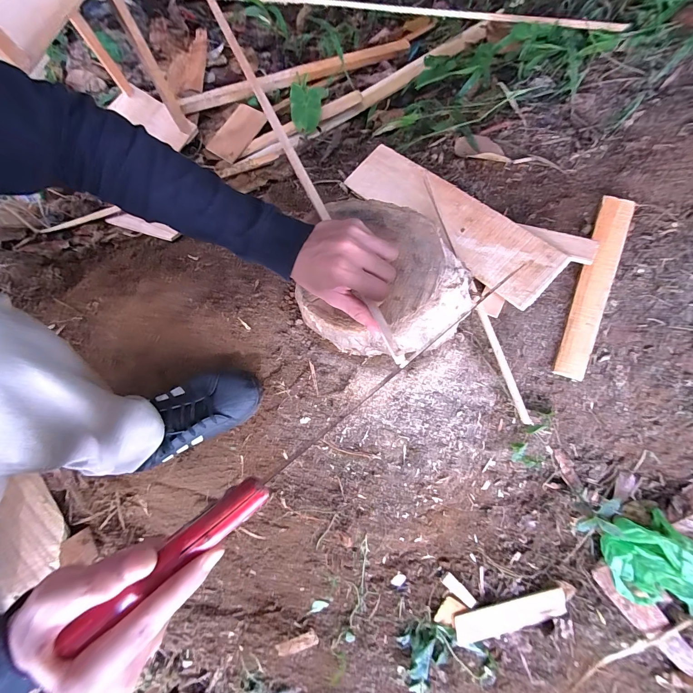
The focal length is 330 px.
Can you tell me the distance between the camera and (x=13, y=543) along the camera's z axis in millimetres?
433

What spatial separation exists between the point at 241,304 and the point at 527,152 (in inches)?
22.03

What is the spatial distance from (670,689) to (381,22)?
1700mm

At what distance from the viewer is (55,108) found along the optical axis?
275 millimetres

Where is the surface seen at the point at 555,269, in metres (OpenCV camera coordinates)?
(0.310, -0.113, 0.485)

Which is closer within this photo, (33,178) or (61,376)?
(61,376)

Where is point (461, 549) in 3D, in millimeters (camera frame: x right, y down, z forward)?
(204, 360, 582)

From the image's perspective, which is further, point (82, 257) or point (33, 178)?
point (82, 257)

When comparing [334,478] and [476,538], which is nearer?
[334,478]

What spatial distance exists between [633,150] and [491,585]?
774 millimetres

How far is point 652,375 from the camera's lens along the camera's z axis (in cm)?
50.3

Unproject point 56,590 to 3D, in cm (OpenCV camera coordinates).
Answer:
(-16.2, 13.6, 18.3)

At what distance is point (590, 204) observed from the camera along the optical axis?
1.707 feet

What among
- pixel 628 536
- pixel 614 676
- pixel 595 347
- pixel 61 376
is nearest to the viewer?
pixel 61 376

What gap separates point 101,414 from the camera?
10.83 inches

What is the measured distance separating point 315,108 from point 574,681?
1.294 metres

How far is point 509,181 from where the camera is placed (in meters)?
0.565

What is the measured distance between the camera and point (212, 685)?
23.12 inches

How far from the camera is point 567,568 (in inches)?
24.36

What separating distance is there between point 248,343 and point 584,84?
2.391 feet

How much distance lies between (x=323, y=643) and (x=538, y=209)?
84.3 centimetres

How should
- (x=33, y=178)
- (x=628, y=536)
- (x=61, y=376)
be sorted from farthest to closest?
1. (x=628, y=536)
2. (x=33, y=178)
3. (x=61, y=376)

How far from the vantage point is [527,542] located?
60.7cm
